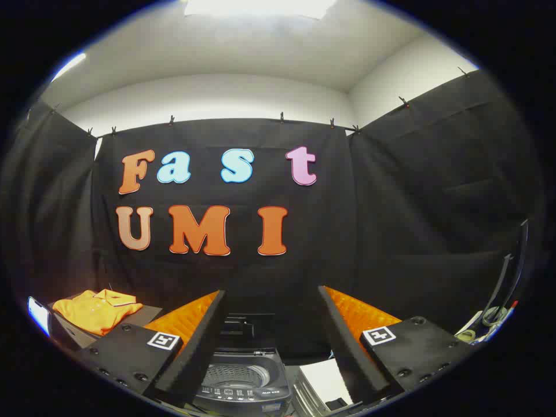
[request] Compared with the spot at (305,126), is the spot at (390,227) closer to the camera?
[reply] Yep.
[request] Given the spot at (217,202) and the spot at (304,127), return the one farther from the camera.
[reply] The spot at (304,127).
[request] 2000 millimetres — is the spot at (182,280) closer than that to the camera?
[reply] Yep.
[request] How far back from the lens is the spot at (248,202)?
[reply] 1135 millimetres.
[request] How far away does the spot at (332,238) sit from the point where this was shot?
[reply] 1192 millimetres.
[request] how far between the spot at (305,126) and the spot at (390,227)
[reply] 1026 millimetres.
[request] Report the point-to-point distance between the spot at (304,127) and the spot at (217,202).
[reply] 898 millimetres.
